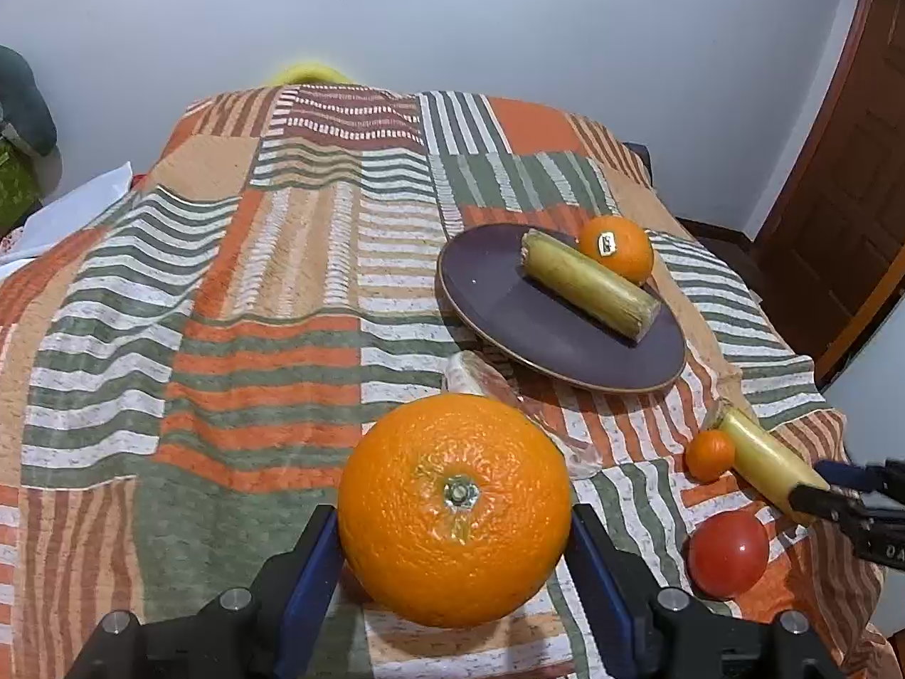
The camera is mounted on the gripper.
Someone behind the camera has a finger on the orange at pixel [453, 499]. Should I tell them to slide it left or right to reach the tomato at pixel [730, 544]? right
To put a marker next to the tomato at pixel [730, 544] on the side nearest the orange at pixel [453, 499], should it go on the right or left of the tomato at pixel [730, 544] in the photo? left
